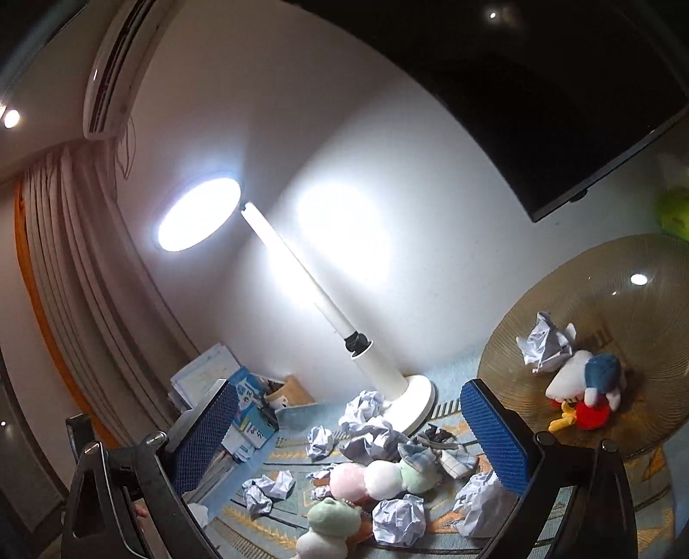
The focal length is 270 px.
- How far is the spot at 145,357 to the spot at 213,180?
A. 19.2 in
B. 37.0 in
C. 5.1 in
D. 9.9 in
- B
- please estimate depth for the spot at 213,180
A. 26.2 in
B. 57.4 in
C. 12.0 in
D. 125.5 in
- C
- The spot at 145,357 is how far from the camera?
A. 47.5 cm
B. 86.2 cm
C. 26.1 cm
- B
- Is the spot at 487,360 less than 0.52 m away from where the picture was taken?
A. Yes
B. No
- A
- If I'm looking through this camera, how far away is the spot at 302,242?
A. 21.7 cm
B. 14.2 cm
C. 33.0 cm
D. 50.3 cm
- D
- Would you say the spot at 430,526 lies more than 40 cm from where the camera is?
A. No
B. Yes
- A
